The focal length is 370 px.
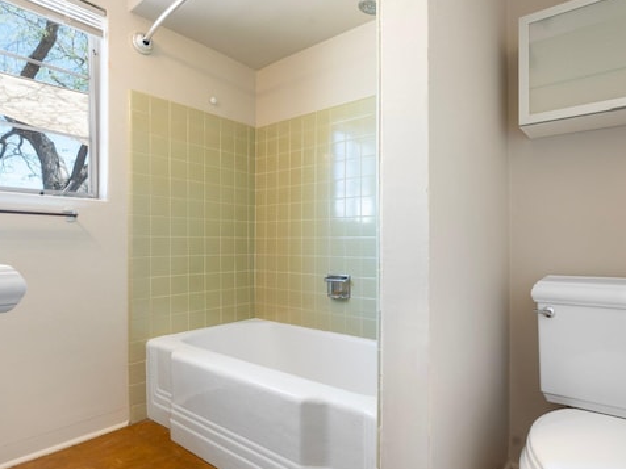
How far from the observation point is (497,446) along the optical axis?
1441 mm

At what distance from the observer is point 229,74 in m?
2.67

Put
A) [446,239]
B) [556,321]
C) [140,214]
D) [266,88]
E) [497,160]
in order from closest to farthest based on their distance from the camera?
[446,239] → [556,321] → [497,160] → [140,214] → [266,88]

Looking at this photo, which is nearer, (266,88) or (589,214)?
(589,214)

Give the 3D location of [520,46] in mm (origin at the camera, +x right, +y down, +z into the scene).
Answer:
(791, -715, 1353)

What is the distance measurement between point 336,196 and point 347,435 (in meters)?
1.44

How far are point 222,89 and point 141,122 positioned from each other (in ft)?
2.16

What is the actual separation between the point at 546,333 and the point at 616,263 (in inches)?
16.0

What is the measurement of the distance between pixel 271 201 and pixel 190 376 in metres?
1.33

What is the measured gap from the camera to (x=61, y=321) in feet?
6.27

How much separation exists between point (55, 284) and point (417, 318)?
1.79m

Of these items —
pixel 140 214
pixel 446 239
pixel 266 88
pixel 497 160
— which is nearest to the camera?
pixel 446 239

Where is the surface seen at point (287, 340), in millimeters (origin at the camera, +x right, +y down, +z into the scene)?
(-165, 727, 2501)

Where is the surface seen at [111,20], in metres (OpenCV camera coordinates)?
(-1.07, -1.15, 2.10)

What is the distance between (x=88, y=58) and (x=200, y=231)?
111 cm

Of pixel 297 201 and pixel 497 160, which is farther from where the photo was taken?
pixel 297 201

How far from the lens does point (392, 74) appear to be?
1.01 m

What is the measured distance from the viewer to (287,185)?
2630 mm

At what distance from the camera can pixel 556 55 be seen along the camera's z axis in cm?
130

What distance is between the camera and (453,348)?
41.9 inches

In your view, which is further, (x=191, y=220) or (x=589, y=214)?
(x=191, y=220)

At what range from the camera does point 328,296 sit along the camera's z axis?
7.78ft

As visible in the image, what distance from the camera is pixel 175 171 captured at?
7.77 ft
